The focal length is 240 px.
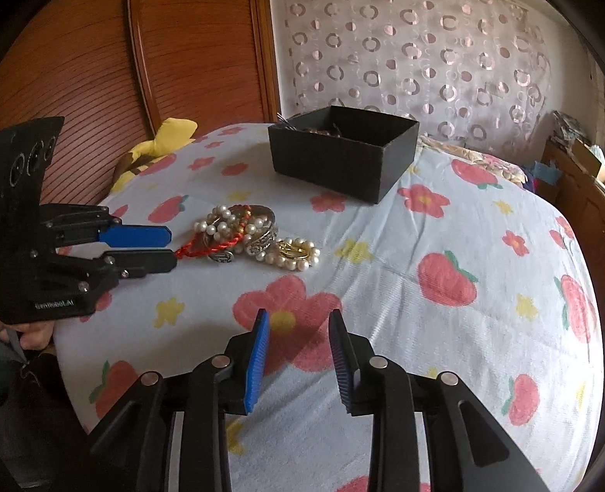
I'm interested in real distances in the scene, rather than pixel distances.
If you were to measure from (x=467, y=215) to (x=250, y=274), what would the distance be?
20.7cm

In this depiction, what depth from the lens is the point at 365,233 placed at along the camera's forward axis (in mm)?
183

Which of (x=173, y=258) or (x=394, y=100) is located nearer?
(x=173, y=258)

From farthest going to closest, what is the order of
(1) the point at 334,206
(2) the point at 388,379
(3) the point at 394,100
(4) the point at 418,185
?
(3) the point at 394,100
(4) the point at 418,185
(1) the point at 334,206
(2) the point at 388,379

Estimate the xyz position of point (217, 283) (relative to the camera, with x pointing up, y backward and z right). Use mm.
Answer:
(-26, -158, -59)

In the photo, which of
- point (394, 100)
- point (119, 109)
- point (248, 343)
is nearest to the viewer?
point (248, 343)

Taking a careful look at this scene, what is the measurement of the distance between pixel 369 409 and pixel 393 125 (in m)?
0.29

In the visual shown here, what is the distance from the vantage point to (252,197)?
23.3cm

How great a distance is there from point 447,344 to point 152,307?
0.20 meters

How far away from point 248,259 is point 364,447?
14.4 centimetres

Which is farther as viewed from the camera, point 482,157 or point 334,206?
point 482,157

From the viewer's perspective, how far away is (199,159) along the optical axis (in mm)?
334

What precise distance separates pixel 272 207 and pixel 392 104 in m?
1.99

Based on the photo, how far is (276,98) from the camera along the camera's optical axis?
6.659 feet

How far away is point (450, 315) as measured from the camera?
12.5 centimetres

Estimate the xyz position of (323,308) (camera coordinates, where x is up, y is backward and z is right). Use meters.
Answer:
(-0.037, -0.139, 0.013)

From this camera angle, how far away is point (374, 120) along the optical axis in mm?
264

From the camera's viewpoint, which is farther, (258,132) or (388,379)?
(258,132)

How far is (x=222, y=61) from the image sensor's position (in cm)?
82.8

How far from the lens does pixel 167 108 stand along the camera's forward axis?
713 mm

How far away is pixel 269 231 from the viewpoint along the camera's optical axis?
16.5 cm

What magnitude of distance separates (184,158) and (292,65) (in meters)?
2.10

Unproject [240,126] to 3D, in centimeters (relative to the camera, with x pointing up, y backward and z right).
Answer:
(25.3, -44.9, -12.8)
